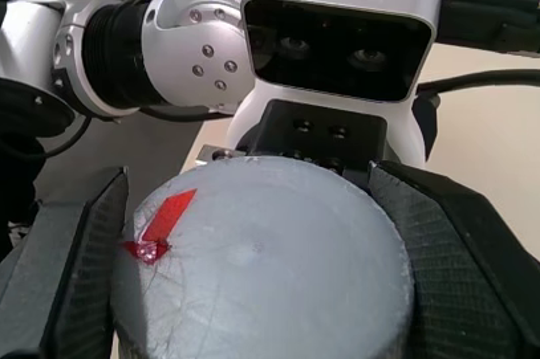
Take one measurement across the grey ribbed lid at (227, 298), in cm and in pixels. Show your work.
True size ≈ 4.4 cm
Opposite edges: (113, 298), (411, 298)
Size in the image = 411 − 113 = 298 px
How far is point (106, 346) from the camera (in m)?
0.079
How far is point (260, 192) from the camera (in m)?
0.088
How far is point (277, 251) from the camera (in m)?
0.078
